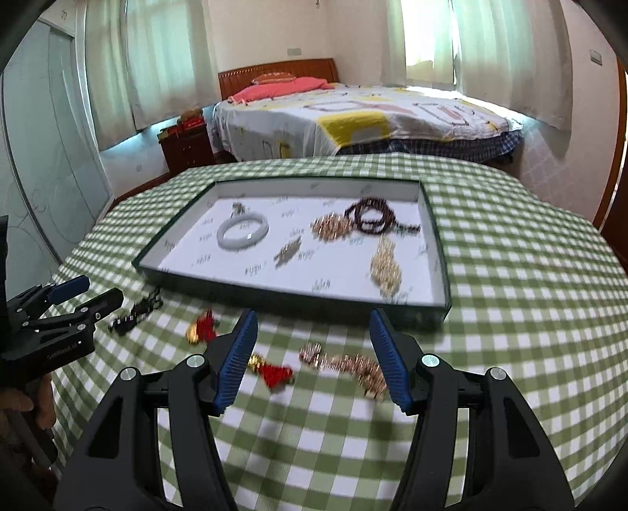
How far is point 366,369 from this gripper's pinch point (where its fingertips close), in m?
0.064

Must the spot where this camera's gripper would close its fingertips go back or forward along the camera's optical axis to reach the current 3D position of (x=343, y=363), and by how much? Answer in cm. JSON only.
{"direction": "forward", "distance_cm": 3.7}

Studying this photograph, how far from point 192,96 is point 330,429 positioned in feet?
8.598

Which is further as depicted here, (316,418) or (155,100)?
(155,100)

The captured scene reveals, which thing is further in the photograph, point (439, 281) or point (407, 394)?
point (439, 281)

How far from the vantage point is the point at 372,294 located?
0.696ft

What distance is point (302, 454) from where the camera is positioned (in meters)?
0.117

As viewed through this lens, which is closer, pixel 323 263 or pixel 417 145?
pixel 323 263

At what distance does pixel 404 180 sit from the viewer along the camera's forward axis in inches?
12.10

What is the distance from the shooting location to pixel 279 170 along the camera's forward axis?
0.472 meters

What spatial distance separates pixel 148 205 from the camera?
1.480 ft

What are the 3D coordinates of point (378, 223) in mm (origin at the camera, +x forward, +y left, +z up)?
(279, -76, 36)

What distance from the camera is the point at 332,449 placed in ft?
0.388

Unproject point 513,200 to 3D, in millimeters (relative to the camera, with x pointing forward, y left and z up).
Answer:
(313, -351, 94)

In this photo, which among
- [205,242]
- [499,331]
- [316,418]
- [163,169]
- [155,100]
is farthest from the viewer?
[163,169]

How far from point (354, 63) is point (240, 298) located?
9.228ft

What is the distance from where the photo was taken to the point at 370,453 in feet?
0.370

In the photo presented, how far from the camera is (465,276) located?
0.697ft

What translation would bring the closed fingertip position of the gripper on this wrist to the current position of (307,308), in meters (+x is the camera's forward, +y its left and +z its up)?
(0.059, 0.006, -0.007)

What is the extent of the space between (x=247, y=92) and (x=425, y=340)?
233.1 centimetres

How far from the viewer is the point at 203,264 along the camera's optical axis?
26.8cm

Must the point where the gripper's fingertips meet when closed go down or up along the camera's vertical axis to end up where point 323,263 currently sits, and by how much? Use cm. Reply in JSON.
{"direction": "up", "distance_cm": 2.6}

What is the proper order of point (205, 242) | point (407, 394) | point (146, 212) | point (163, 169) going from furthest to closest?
point (163, 169), point (146, 212), point (205, 242), point (407, 394)

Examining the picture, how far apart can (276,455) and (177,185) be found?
1.875 feet

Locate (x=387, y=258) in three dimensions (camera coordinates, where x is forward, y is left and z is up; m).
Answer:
(0.214, -0.066, -0.005)

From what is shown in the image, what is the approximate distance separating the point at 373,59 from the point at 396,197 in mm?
2387

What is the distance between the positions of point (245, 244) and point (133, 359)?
0.186 meters
